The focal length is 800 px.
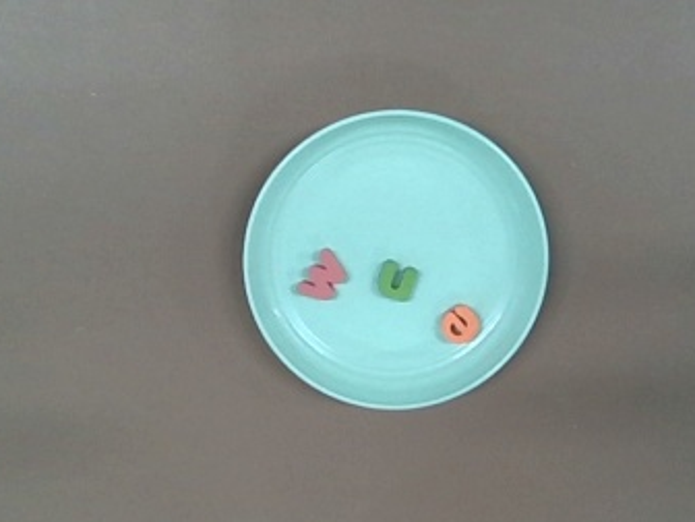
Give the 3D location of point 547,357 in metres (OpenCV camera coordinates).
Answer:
(0.140, 0.068, 0.558)

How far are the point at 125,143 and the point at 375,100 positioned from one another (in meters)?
0.168

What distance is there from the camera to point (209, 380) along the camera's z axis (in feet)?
1.869

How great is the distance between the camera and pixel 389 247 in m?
0.544

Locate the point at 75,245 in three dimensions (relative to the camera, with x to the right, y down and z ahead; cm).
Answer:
(-18.8, -1.0, 55.4)

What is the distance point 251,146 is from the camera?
537mm

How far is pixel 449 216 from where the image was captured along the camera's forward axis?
538mm

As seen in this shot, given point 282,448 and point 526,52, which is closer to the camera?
point 526,52

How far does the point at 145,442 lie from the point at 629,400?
35.2cm

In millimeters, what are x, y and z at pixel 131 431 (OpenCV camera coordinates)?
(-159, 126, 580)

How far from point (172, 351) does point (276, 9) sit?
0.240 metres

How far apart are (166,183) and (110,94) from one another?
2.63 inches

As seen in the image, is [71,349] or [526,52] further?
[71,349]

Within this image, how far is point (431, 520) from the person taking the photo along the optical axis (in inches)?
23.04

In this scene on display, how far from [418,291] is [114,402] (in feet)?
0.771

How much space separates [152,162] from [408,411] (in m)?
0.247

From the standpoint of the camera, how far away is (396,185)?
535mm

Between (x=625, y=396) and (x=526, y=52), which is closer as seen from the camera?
(x=526, y=52)

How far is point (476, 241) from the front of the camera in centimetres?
54.0

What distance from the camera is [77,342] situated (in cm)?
56.8

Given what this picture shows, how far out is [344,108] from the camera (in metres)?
0.530
